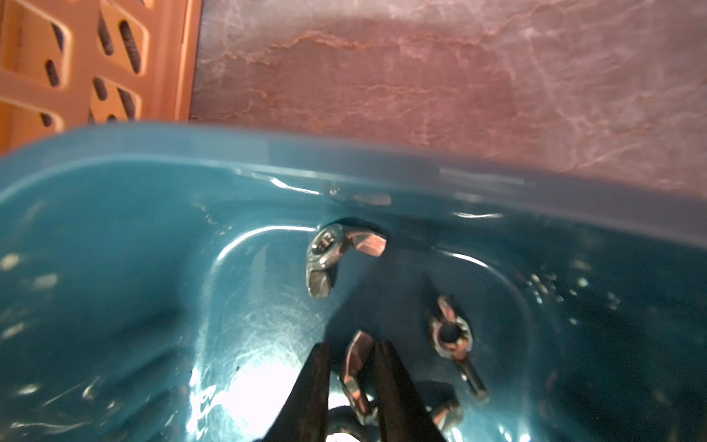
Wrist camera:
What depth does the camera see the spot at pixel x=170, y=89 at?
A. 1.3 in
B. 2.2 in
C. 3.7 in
C
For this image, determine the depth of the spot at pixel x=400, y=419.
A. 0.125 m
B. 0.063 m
B
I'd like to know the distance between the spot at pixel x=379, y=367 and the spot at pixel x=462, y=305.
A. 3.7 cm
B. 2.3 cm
A
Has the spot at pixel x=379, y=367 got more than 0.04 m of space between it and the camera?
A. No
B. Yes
B
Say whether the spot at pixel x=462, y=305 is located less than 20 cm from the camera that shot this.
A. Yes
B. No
A
